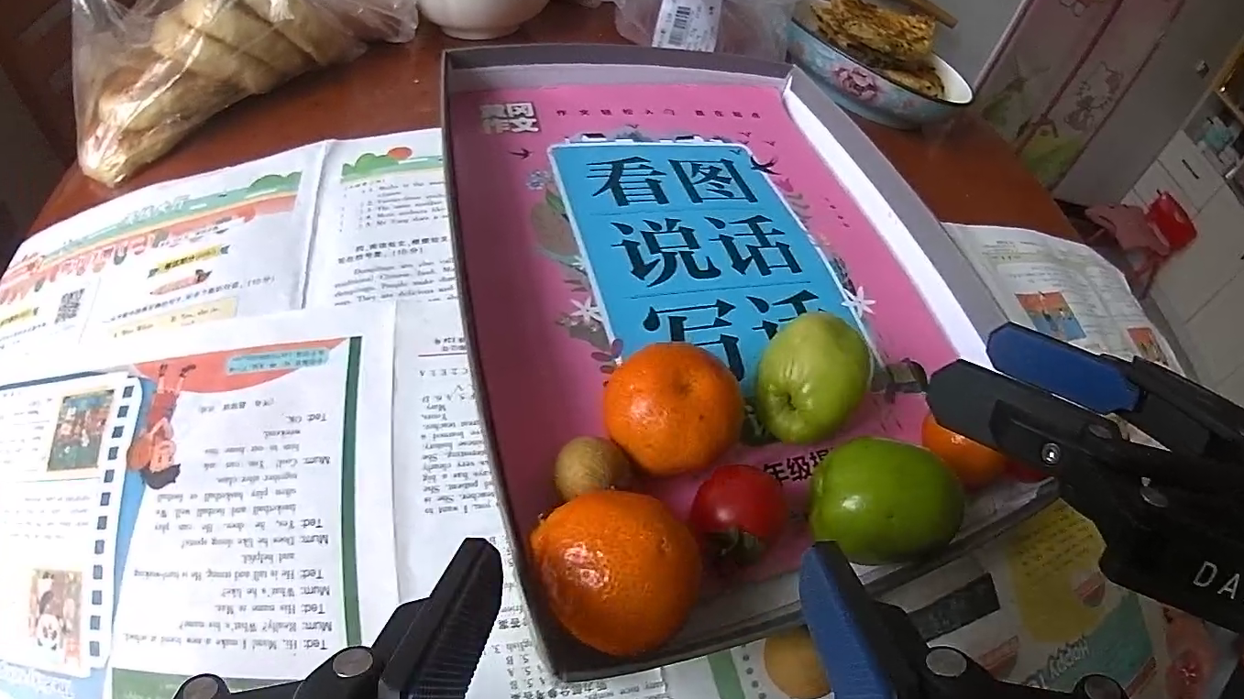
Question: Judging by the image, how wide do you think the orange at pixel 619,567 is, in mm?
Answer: 38

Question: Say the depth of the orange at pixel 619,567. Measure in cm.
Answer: 12.3

